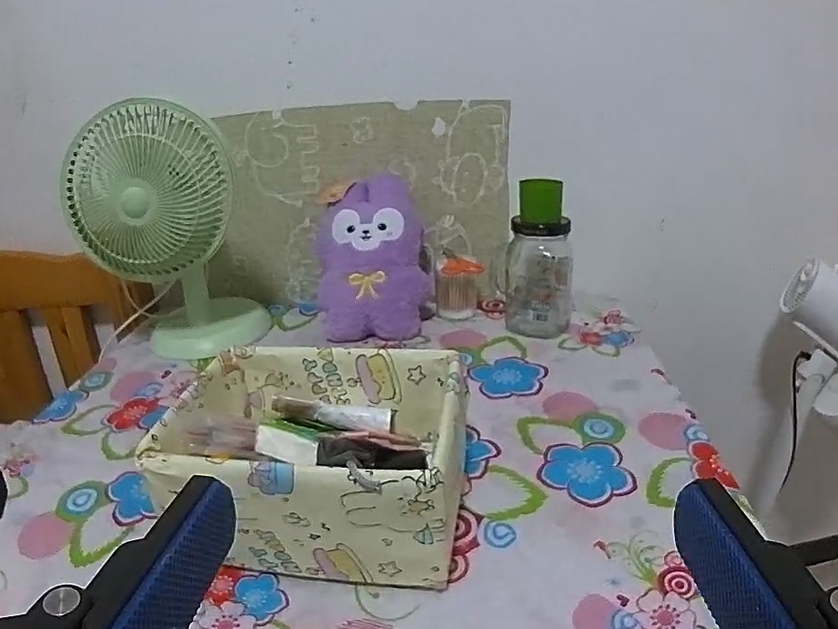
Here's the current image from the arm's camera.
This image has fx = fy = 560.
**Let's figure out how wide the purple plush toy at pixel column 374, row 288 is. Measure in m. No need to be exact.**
Approx. 0.13 m.

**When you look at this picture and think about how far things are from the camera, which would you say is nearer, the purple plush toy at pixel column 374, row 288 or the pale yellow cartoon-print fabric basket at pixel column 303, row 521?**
The pale yellow cartoon-print fabric basket.

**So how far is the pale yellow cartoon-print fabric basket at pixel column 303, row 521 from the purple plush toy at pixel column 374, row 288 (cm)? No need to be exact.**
Approx. 39 cm.

